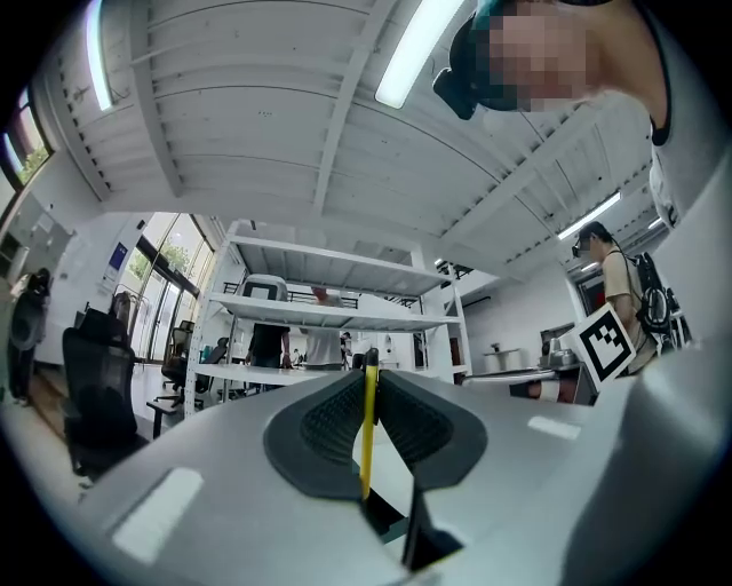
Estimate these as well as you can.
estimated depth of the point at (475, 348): 4.71 metres
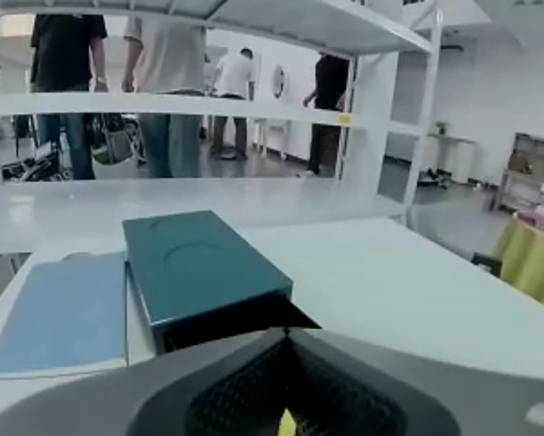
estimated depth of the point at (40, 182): 1.03 metres
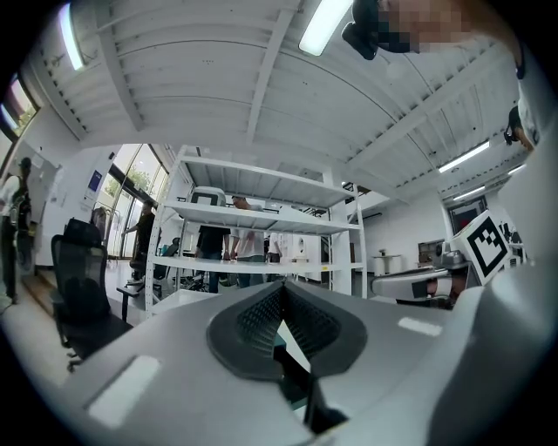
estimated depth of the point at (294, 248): 4.77 metres
